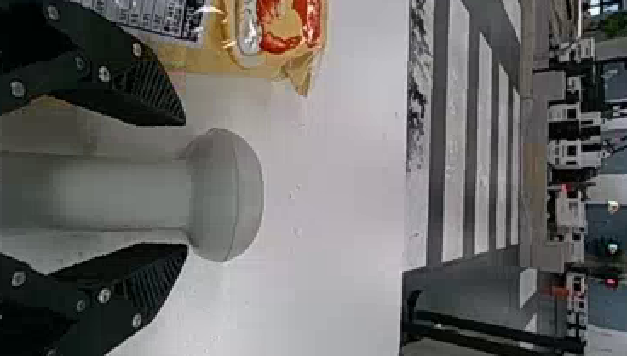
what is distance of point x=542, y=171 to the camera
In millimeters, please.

6532 mm

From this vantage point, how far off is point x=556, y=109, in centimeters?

777.3 cm

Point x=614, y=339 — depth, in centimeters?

1173.0 cm

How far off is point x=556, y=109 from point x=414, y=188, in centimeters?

708.6 cm

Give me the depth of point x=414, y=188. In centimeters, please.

242.4 cm

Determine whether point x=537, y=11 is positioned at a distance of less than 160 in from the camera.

nope

